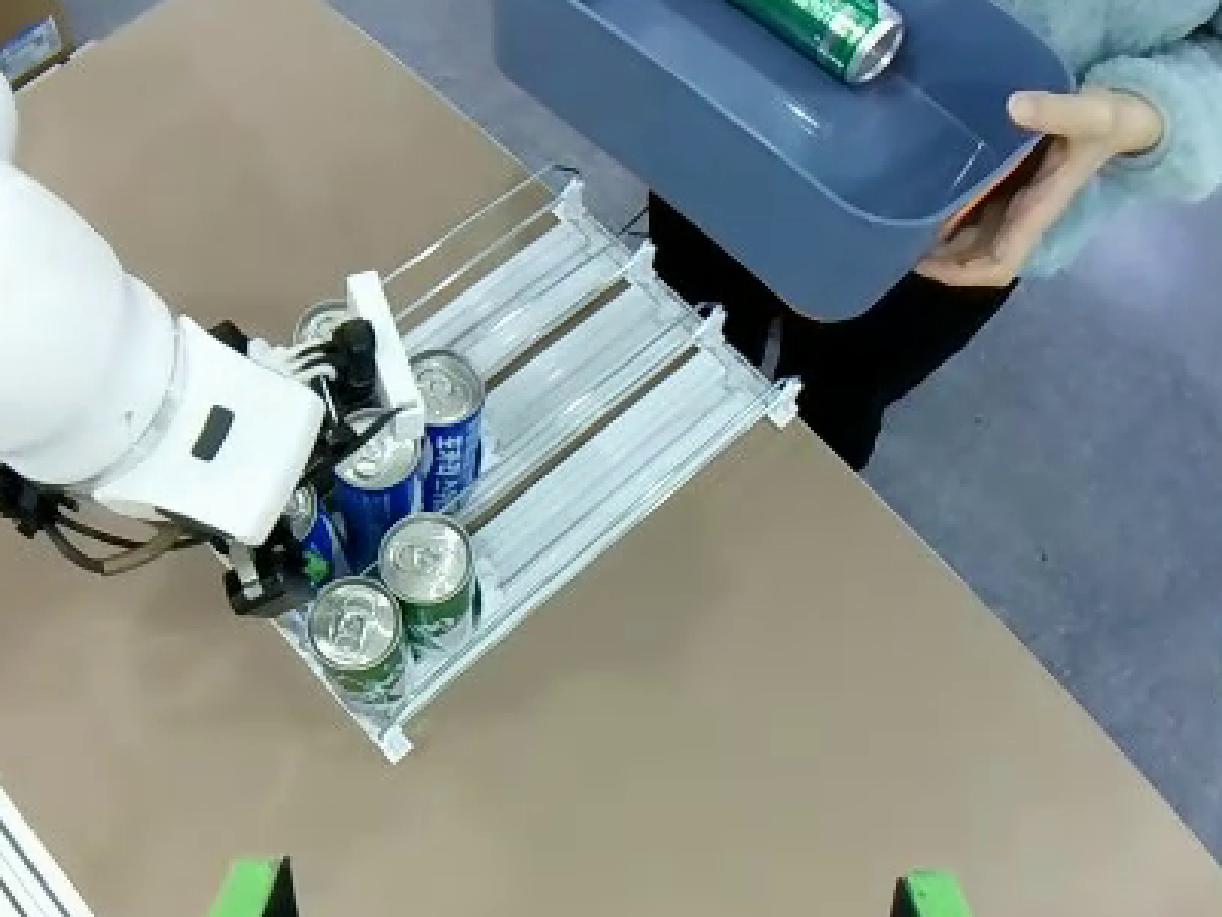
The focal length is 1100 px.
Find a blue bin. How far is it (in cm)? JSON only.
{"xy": [836, 217], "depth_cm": 49.5}
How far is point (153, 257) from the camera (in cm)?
78.9
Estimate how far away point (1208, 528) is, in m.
1.794
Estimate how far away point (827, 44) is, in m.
0.574
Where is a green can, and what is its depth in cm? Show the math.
Position in the image: (425, 552)
Edges: (393, 596), (470, 557)
Size in pixels = √((470 - 393)² + (596 - 557)²) = 86 px
Physical size ≈ 4.6 cm
Distance from the camera = focal length × physical size / size in pixels = 1100 × 4.6 / 86 = 58.8 cm
